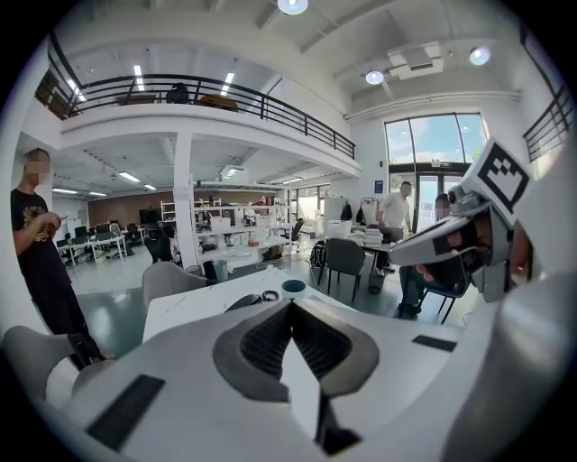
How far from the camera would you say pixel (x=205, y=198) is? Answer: Pixel (x=205, y=198) sits about 5523 millimeters away.
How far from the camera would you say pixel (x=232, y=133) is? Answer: Pixel (x=232, y=133) sits about 1914 millimeters away.
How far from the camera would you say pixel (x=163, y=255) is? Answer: Pixel (x=163, y=255) sits about 1774 millimeters away.
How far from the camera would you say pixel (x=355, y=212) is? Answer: Pixel (x=355, y=212) sits about 4724 millimeters away.
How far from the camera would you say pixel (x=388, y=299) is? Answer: Pixel (x=388, y=299) sits about 1432 millimeters away.
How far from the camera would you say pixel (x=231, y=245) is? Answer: Pixel (x=231, y=245) sits about 2697 millimeters away.
